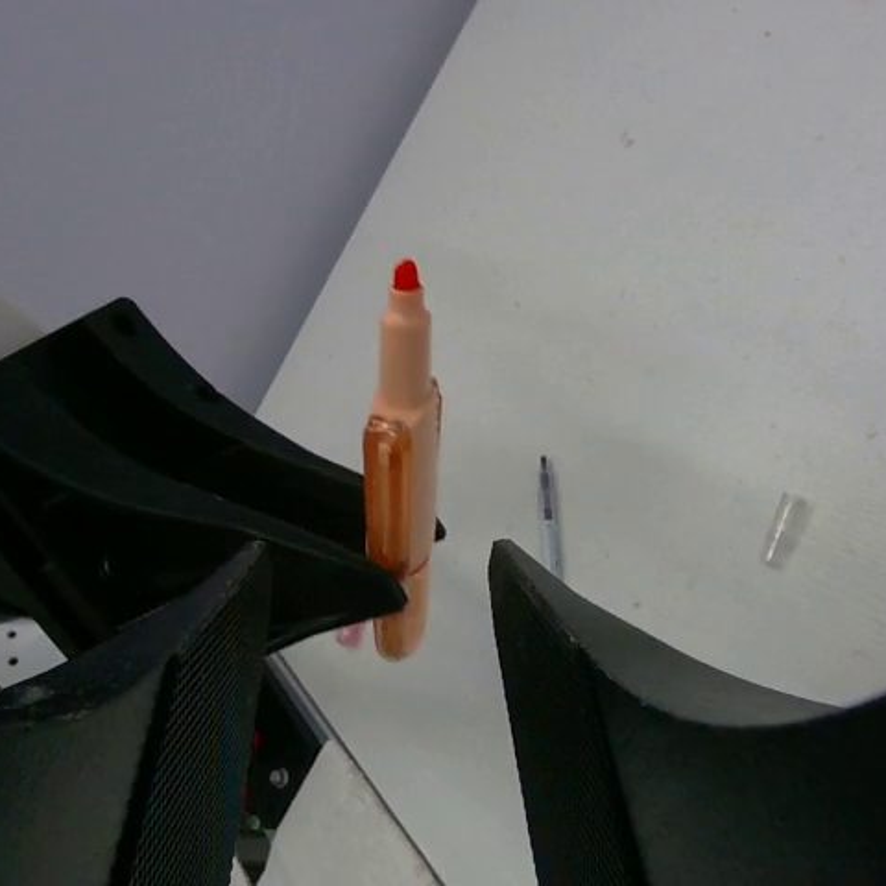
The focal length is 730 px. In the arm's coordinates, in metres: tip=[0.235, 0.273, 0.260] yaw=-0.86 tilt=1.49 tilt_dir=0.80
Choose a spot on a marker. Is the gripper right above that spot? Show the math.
Marker: pixel (405, 460)
Where the gripper would land: (828, 727)
Gap right in the picture ~ 0.007 m, ignoring height (the point only appears left of the landing spot because of the viewpoint)
Gap up in the picture ~ 0.016 m
Picture right, in the arm's axes = (cos(yaw), sin(yaw)) = (cos(-0.86), sin(-0.86)) = (0.652, -0.758)
Picture up, in the arm's axes = (-sin(yaw), cos(yaw)) = (0.758, 0.652)
Move = gap right * picture right + gap up * picture up = 0.007 * (0.652, -0.758) + 0.016 * (0.758, 0.652) = (0.017, 0.005) m
Target = tip + move = (0.235, 0.273) + (0.017, 0.005) = (0.252, 0.278) m
Distance to move = sqrt(0.017**2 + 0.005**2) = 0.018 m
Lined up (within 0.02 m)? 0.018 < 0.02, so yes
